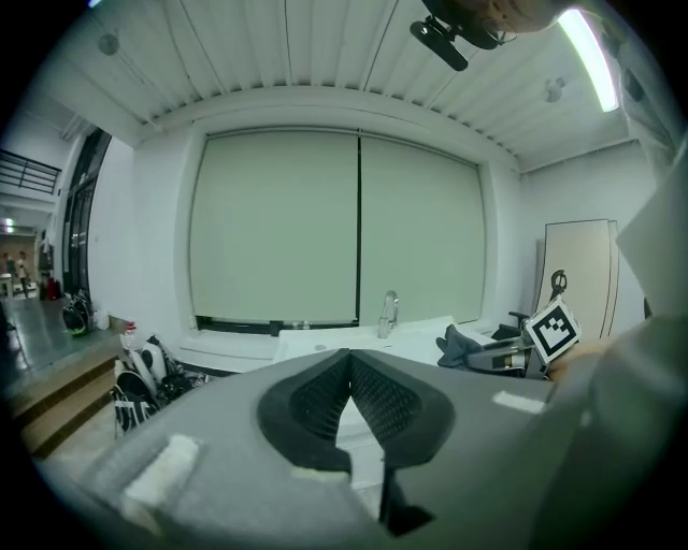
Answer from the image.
How much farther away does the spot at (461, 179) sit than the cloth @ (456, 347)? (in feet) Use a full sentence.
The spot at (461, 179) is farther from the camera than the cloth @ (456, 347) by 4.4 ft.
Is the spot at (223, 292) nearer to the camera than the spot at (496, 279), or the other way round? Use a full sentence.
Between the spot at (496, 279) and the spot at (223, 292), the lens is nearest to the spot at (223, 292).
closer to camera: the spot at (255, 141) or the spot at (400, 367)? Use a full sentence.
Of the spot at (255, 141) and the spot at (400, 367), the one in front from the camera's view is the spot at (400, 367).
Give the depth of the spot at (198, 321) relative to the camera. (in feet) Use a full sentence.
Relative to the camera, the spot at (198, 321) sits at a depth of 4.3 ft.
Need depth of the spot at (224, 328) from the camera. (in feet) Use a full sentence.
The photo places the spot at (224, 328) at a depth of 4.6 ft.
Taking depth into account, what's the distance between the spot at (223, 292) and the cloth @ (456, 347)? (in feet) Use a full sentence.
distance from the spot at (223, 292) to the cloth @ (456, 347) is roughly 5.6 ft
The spot at (400, 367) is how far from the spot at (198, 321)? (in feet) Use a full sentence.
The distance from the spot at (198, 321) to the spot at (400, 367) is 6.7 ft.
